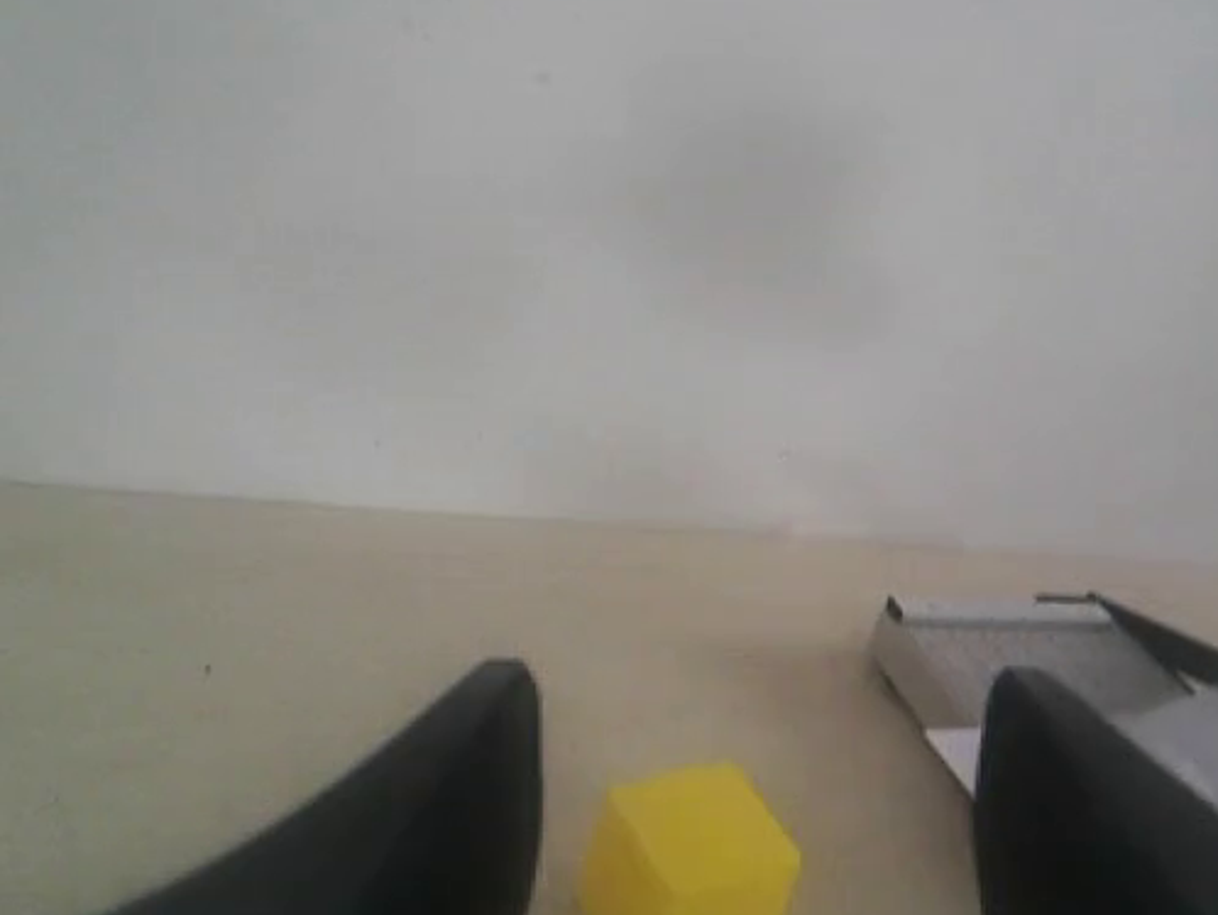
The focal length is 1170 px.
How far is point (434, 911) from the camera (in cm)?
8.4
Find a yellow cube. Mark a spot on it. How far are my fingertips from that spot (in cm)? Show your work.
Where the fingertips would meet: at (763, 750), depth ≈ 12.1 cm
Yellow cube: at (693, 864), depth ≈ 45.5 cm
Ahead = object depth - fingertip depth = 45.5 - 12.1 = 33.4 cm
Right of the fingertips ≈ -2.8 cm
Down from the fingertips ≈ 12.2 cm
Straight-line distance = √(ahead² + right² + down²) = √(33.4² + (-2.8)² + 12.2²) = 35.7 cm
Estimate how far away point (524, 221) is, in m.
0.674
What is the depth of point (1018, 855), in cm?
10.4
